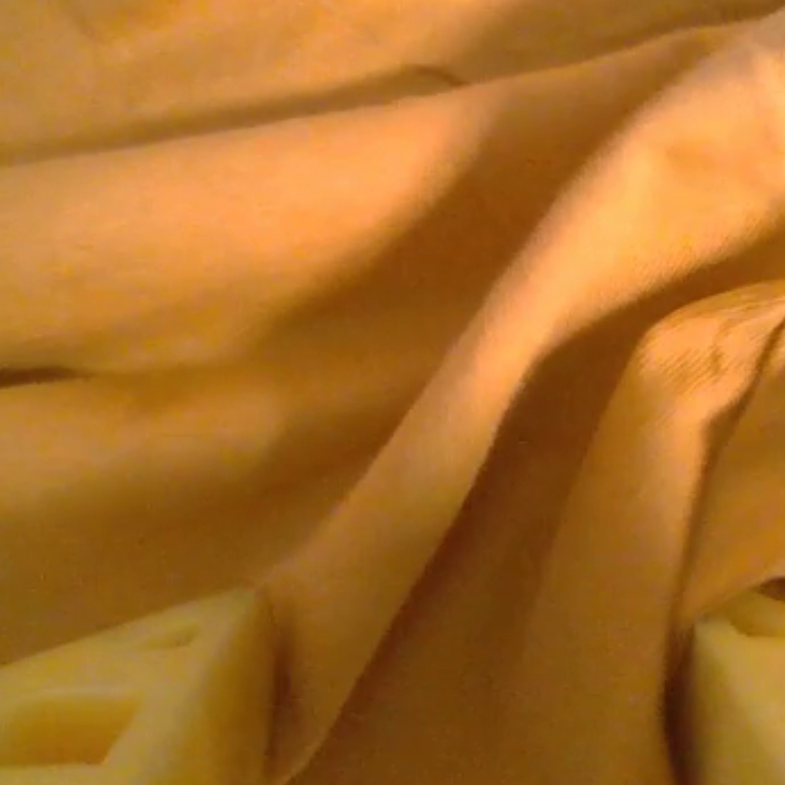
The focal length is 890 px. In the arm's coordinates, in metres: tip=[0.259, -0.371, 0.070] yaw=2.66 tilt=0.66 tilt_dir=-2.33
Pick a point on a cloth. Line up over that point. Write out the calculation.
Cloth: pixel (510, 215)
Where the gripper would land: (461, 626)
Gap right in the image ~ 0.006 m
Gap up in the image ~ 0.045 m
Image right, in the arm's axes = (cos(yaw), sin(yaw)) = (cos(2.66), sin(2.66)) = (-0.886, 0.463)
Image up, in the arm's axes = (-sin(yaw), cos(yaw)) = (-0.463, -0.886)
Move = gap right * image right + gap up * image up = 0.006 * (-0.886, 0.463) + 0.045 * (-0.463, -0.886) = (-0.026, -0.037) m
Target = tip + move = (0.259, -0.371) + (-0.026, -0.037) = (0.233, -0.408) m
Distance to move = sqrt((-0.026)**2 + (-0.037)**2) = 0.045 m
Already lined up (within 0.02 m)? 0.045 >= 0.02, so no
